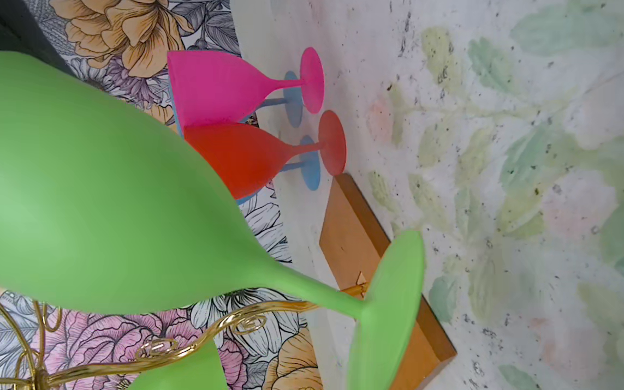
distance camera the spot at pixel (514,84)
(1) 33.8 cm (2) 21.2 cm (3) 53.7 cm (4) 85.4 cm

(2) 21.2 cm

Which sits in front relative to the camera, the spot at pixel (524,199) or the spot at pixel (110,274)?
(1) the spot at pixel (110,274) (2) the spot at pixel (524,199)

(1) the spot at pixel (110,274)

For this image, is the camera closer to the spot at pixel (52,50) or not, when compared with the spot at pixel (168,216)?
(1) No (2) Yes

(1) No

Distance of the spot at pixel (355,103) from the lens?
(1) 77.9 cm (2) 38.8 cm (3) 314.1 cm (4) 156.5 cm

(2) 38.8 cm

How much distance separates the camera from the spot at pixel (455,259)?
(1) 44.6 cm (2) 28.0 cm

(2) 28.0 cm

